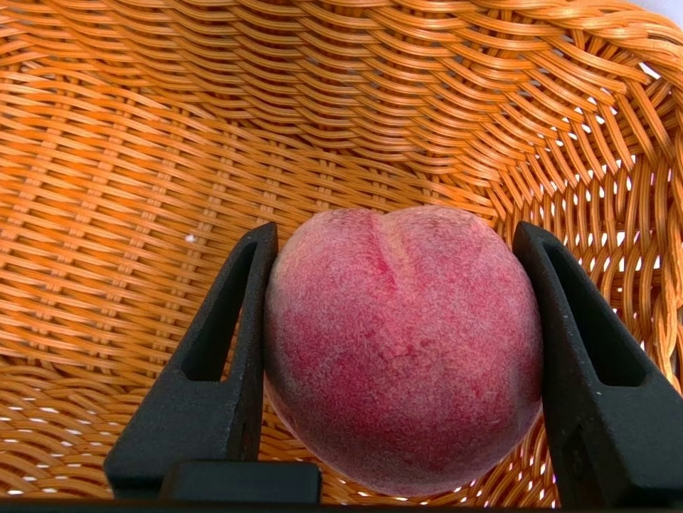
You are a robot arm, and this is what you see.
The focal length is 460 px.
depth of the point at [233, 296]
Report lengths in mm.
Estimated at 106 millimetres.
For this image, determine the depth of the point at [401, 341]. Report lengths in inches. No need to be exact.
Somewhere near 3 inches.
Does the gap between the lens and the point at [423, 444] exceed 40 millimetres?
yes
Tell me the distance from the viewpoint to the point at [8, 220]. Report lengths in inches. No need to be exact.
Roughly 7 inches from the viewpoint.
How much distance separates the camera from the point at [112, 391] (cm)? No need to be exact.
18 centimetres or so.
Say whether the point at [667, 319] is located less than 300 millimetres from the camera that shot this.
yes
